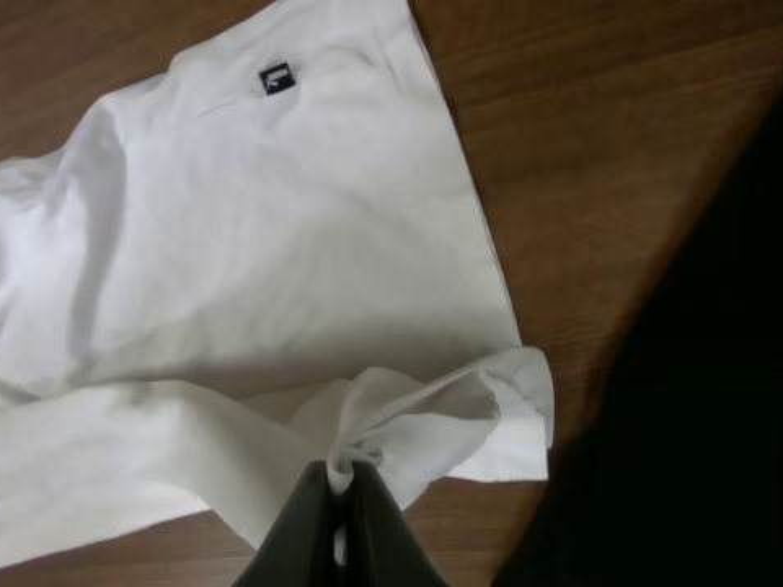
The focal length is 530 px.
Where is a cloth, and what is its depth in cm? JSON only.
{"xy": [152, 310], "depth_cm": 33.3}
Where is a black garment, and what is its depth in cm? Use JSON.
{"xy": [710, 491], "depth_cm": 25.8}
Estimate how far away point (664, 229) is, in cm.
25.4
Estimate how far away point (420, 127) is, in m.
0.277
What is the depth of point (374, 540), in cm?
6.4
